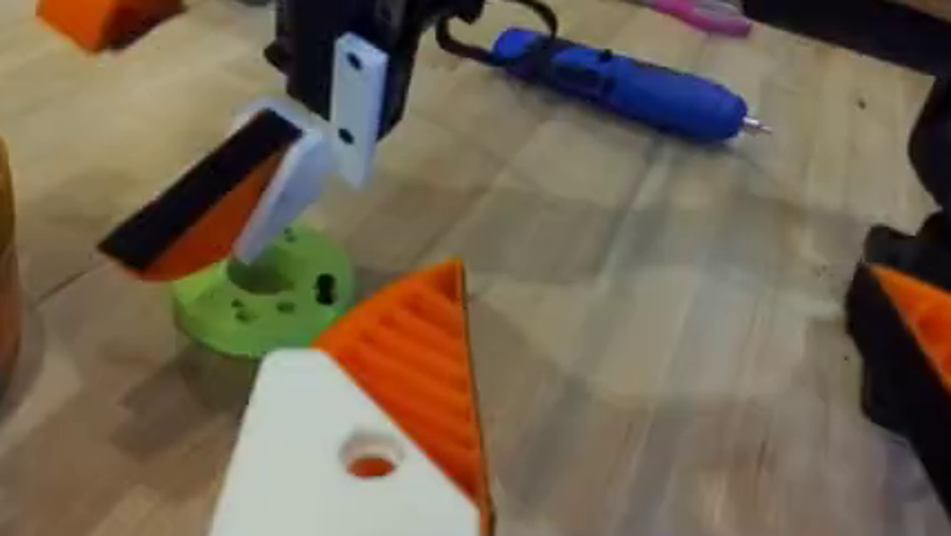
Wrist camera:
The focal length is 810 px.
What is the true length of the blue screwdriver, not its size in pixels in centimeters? approximately 23.5 cm
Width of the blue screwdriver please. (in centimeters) approximately 4.3 cm
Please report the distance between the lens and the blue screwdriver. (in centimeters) approximately 61.2 cm
